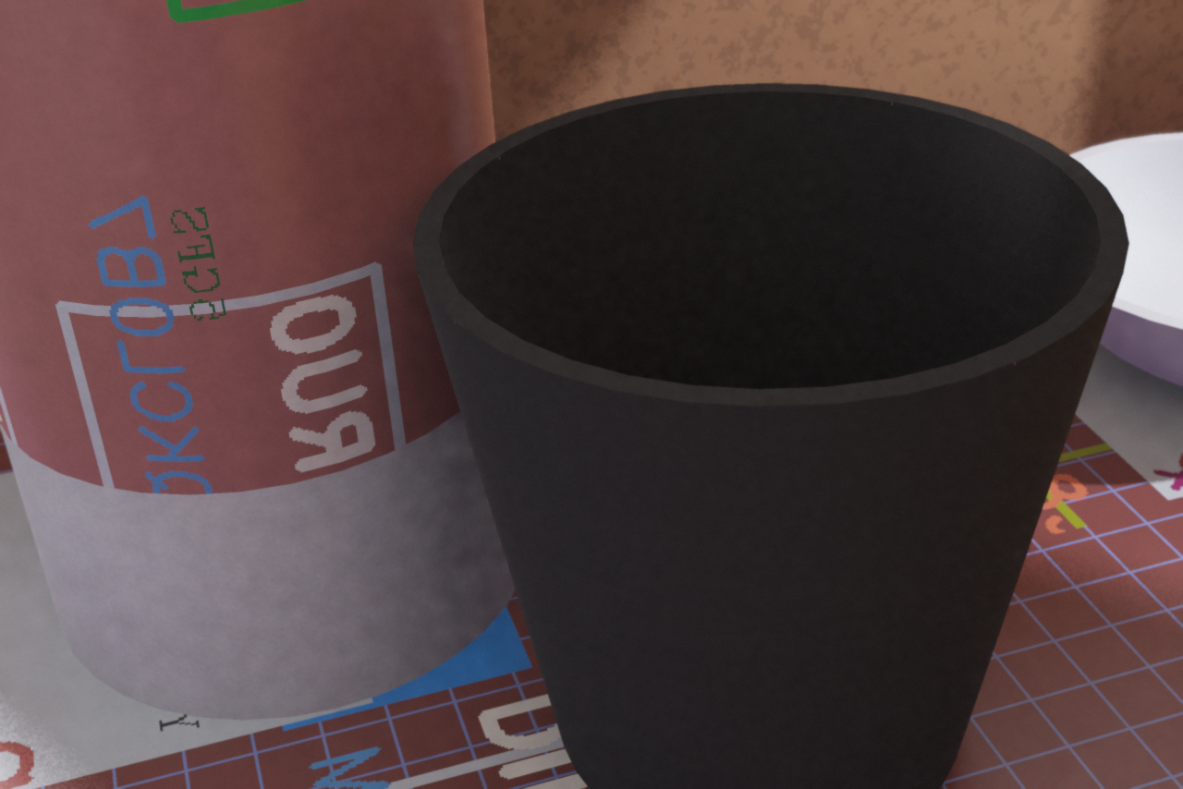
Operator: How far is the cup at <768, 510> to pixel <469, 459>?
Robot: About 74 millimeters
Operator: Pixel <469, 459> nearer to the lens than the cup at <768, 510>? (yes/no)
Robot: No
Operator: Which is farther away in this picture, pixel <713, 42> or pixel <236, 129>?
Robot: Pixel <713, 42>
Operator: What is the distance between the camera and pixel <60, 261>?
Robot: About 189 millimeters
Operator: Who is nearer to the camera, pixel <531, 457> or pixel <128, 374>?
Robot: Pixel <531, 457>
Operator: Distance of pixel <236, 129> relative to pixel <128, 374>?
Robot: About 36 millimeters
